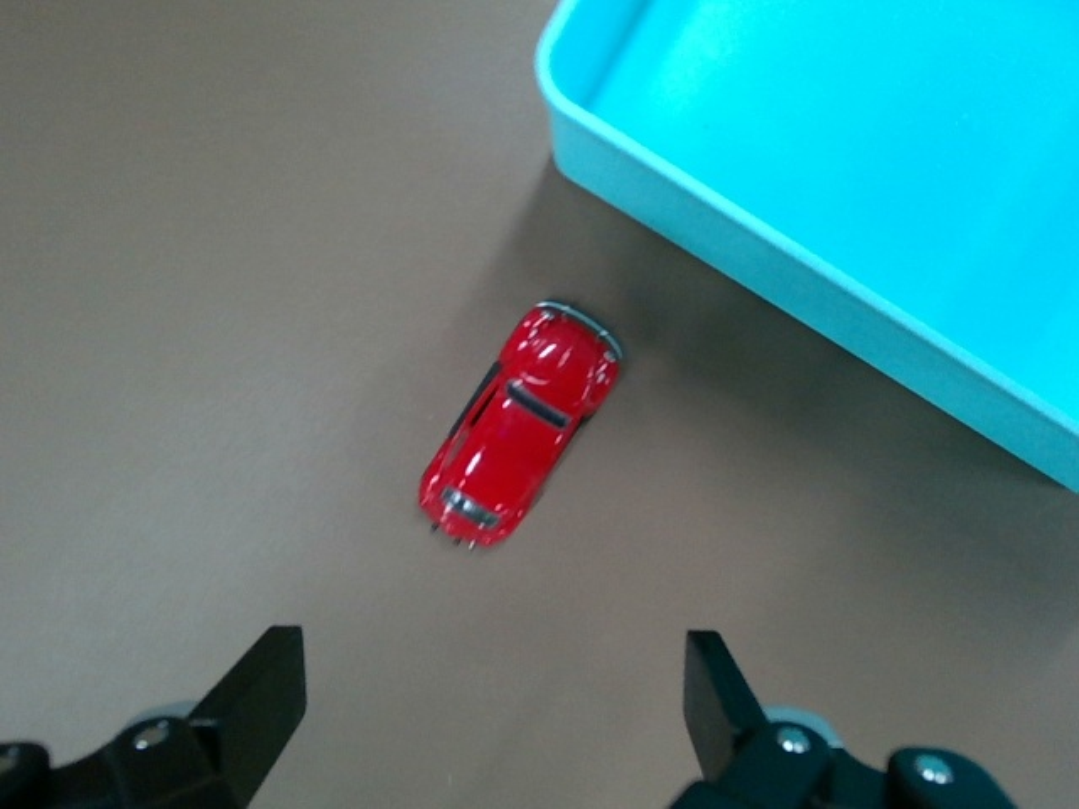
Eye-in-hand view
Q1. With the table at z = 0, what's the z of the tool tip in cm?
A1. The drop is 13.7 cm.

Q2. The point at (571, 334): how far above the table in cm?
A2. Its height is 1.7 cm.

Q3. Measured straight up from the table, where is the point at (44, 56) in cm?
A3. Its height is 0.0 cm.

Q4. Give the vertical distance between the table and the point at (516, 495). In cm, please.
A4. It's 2.4 cm up.

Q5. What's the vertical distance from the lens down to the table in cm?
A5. It's 29.3 cm up.

